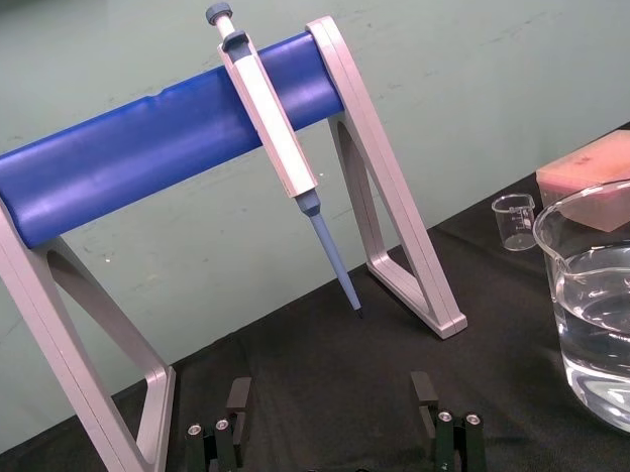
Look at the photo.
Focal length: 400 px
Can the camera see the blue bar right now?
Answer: Yep.
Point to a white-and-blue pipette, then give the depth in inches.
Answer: x=274, y=127, 10.3 in
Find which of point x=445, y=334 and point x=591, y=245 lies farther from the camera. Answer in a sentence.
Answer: I think point x=445, y=334.
